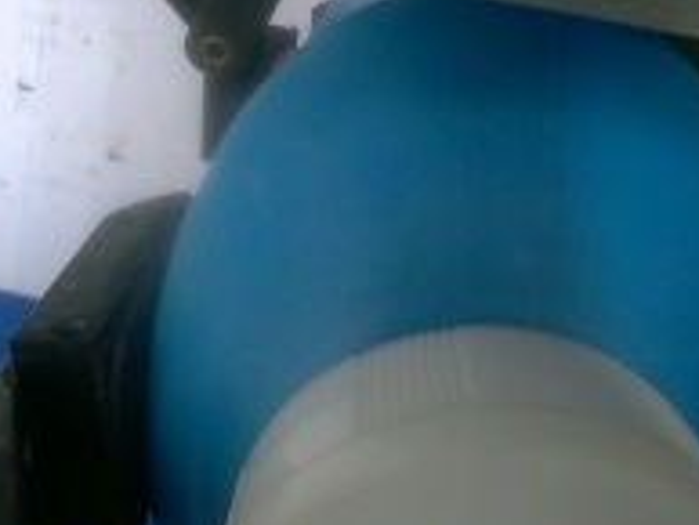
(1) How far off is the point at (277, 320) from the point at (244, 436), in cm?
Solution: 1.1 cm.
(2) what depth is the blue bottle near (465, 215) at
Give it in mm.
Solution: 69 mm.
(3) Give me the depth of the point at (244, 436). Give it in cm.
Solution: 7.4 cm.
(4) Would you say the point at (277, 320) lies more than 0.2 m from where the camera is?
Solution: No.
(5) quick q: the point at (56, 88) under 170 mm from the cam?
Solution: No.
